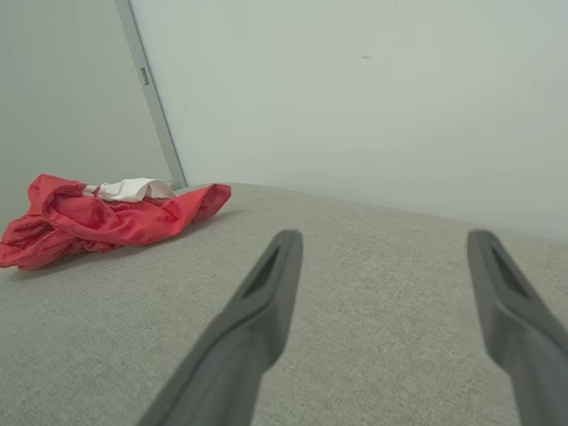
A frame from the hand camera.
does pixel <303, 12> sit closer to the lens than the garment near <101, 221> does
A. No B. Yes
A
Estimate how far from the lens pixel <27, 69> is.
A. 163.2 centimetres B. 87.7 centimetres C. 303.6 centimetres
B
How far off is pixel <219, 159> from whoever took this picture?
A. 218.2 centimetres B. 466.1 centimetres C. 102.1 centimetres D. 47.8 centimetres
C
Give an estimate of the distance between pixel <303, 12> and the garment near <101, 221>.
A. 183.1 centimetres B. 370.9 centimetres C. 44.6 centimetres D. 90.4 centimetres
C
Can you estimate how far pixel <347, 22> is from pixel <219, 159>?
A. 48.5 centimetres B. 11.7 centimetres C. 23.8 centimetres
A
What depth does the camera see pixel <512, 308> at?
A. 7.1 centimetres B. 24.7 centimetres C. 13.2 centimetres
A
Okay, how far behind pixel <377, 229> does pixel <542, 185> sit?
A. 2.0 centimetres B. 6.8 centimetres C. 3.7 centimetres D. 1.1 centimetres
B
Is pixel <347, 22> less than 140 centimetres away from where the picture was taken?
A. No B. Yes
B
